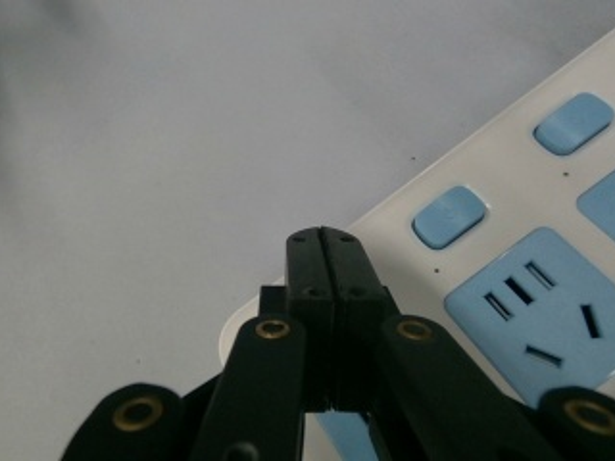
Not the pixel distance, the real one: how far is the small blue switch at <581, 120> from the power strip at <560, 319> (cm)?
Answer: Approx. 5.4 centimeters.
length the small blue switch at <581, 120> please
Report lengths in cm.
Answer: Approx. 1.9 centimeters.
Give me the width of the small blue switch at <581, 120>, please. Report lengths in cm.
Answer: Approx. 1.1 centimeters.
